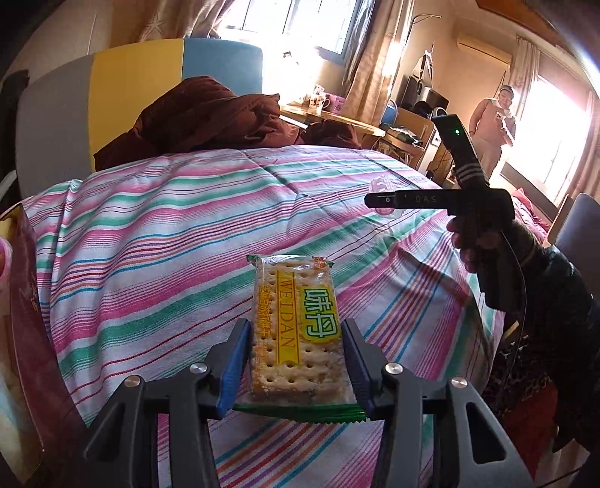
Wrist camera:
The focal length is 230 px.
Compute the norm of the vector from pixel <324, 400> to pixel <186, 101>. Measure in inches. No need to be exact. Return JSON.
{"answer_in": 20}
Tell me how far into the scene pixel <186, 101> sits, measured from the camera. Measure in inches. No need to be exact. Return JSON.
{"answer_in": 13}
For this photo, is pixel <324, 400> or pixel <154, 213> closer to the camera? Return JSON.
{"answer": "pixel <324, 400>"}
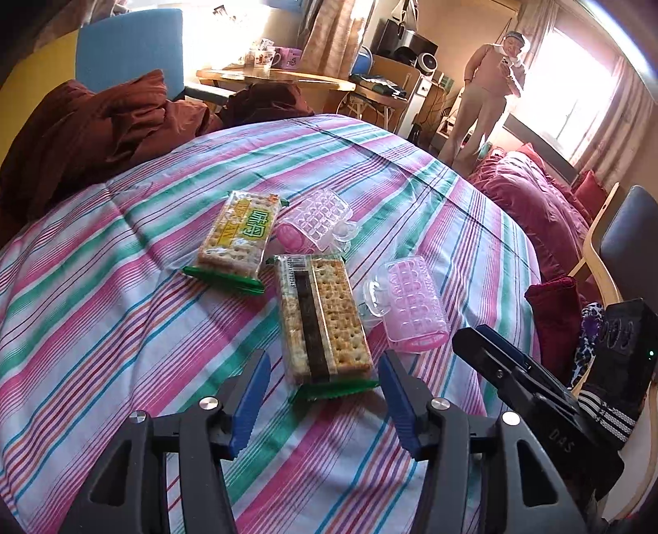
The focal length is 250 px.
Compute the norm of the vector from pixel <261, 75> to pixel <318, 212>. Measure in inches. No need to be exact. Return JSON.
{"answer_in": 41}
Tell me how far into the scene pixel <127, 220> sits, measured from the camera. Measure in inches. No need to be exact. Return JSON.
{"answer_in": 7}
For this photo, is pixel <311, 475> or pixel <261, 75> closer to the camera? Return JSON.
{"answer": "pixel <311, 475>"}
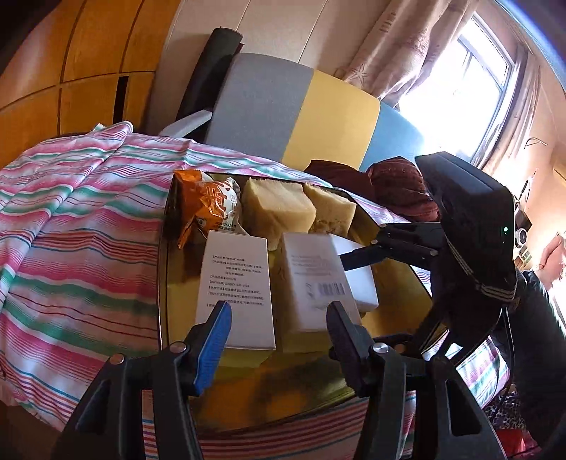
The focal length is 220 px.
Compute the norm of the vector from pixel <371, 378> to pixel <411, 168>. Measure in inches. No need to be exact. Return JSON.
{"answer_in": 28}
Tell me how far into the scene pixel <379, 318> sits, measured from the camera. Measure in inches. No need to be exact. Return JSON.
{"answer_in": 9}
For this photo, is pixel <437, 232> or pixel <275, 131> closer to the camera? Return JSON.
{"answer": "pixel <437, 232>"}
